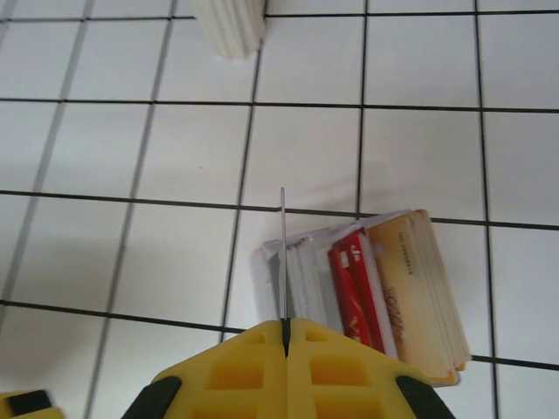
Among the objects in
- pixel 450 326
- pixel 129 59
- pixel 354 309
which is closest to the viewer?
pixel 450 326

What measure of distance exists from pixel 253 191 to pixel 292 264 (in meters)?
0.096

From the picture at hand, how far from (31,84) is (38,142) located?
0.236 ft

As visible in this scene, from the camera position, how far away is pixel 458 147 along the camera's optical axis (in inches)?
11.27

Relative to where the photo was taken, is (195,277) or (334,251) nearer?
(334,251)

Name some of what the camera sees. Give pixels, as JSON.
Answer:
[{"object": "thin card", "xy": [281, 253]}]

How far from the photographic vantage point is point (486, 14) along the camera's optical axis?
316 mm

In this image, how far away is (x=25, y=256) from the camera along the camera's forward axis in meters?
0.309

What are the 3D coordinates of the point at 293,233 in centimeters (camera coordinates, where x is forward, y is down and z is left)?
(28.4, 1.7, -1.2)

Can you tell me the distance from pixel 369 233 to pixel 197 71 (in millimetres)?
236

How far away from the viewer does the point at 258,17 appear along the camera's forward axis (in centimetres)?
30.8

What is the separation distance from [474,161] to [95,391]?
14.09 inches

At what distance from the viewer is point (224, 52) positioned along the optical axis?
1.074 ft

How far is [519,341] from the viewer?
9.63 inches

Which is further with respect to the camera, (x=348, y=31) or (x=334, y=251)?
(x=348, y=31)

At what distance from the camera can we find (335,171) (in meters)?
0.294

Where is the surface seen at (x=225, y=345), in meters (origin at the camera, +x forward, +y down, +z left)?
(0.075, 0.029, 0.012)

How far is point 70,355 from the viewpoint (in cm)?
28.1
